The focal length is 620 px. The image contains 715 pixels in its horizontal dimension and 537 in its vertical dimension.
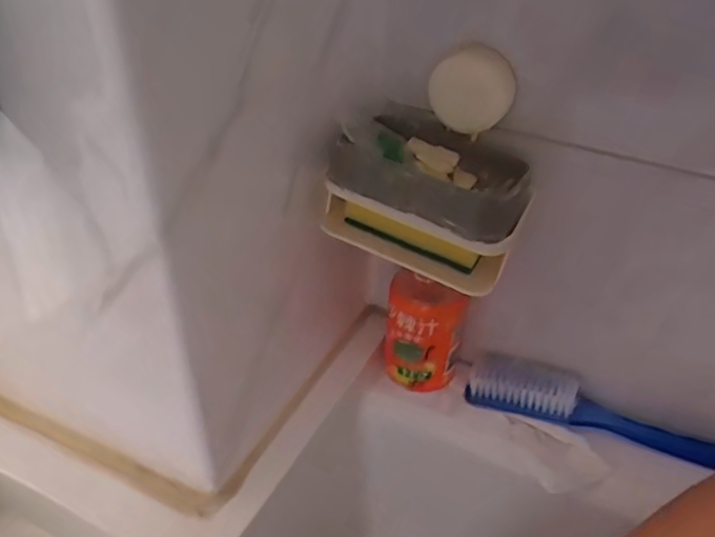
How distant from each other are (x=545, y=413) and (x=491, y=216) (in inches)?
8.15

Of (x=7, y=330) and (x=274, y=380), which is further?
(x=7, y=330)

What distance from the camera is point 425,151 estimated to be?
43.5 centimetres

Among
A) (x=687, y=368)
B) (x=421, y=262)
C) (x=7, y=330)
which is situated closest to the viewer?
(x=421, y=262)

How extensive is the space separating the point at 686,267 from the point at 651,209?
2.11 inches

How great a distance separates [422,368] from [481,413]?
6.0 cm

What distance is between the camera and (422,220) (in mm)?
386

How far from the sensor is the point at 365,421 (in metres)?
0.564

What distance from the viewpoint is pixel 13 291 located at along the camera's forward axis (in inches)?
21.77

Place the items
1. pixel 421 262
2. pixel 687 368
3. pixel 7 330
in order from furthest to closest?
1. pixel 7 330
2. pixel 687 368
3. pixel 421 262

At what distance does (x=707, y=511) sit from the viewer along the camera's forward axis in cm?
34.0

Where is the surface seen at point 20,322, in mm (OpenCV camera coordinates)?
(-292, 47, 558)

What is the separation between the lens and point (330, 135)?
15.68 inches

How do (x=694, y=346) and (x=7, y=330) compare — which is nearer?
(x=694, y=346)

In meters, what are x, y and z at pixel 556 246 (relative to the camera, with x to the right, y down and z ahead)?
(0.149, -0.016, 0.458)

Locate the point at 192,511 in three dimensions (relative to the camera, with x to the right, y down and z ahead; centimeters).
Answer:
(-11.0, 16.2, 42.4)

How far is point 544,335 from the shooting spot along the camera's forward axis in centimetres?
51.1

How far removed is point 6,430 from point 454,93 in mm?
413

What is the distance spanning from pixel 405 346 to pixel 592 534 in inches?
8.58

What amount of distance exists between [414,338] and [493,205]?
163 millimetres

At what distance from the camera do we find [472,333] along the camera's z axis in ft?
1.781

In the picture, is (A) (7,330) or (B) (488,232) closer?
(B) (488,232)

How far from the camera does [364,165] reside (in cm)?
38.9
